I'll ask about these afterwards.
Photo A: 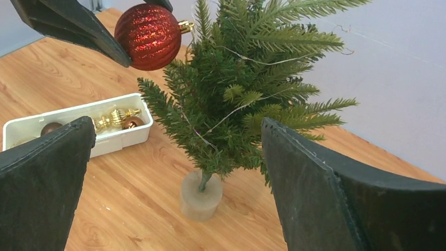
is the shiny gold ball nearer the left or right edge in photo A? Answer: left
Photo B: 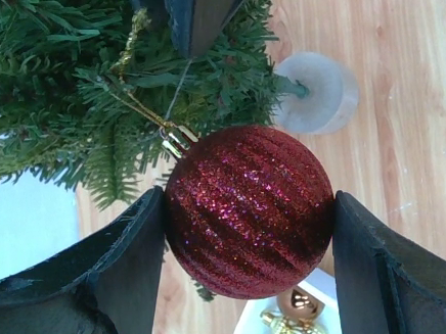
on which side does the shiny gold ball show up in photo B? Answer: right
